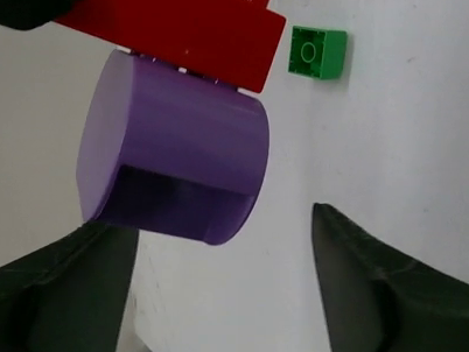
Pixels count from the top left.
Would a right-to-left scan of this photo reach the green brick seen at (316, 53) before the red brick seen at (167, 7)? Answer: Yes.
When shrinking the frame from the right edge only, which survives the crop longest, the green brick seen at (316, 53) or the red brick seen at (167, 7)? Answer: The red brick.
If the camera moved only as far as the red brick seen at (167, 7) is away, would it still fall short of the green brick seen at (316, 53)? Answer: Yes.
